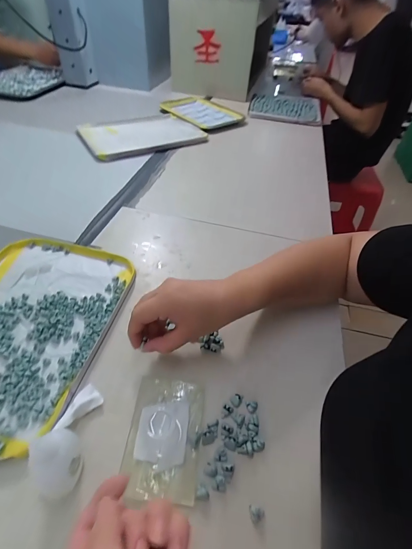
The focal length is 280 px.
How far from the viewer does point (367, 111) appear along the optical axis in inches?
39.52

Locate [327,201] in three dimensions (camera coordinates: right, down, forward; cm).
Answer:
(54.2, -32.7, 125.7)

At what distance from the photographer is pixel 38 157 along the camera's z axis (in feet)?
2.65

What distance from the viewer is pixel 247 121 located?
0.91m

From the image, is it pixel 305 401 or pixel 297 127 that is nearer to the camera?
pixel 305 401

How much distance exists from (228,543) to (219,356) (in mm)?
163

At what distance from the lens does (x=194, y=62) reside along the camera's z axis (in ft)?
3.54

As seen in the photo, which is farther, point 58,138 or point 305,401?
point 58,138

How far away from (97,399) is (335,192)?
1.34 m

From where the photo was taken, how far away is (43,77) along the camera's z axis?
1063mm

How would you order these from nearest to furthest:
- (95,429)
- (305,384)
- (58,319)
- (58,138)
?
1. (95,429)
2. (305,384)
3. (58,319)
4. (58,138)

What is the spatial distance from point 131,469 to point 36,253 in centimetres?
34.0

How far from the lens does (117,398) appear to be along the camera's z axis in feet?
0.97

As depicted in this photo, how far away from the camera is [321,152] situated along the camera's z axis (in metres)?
1.01

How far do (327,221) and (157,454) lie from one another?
1335 millimetres

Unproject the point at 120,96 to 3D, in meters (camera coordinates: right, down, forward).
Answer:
(-0.339, -0.704, 1.112)

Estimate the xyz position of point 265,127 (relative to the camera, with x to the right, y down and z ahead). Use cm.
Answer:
(19.0, -47.2, 90.5)

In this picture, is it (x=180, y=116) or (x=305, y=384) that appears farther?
(x=180, y=116)

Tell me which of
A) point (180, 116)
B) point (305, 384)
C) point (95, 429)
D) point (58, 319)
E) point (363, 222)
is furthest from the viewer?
point (363, 222)

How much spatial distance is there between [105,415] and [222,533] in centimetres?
14.6

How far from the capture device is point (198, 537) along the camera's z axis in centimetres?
22.8

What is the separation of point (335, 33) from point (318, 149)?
1.787ft

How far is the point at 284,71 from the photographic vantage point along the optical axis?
4.703 feet
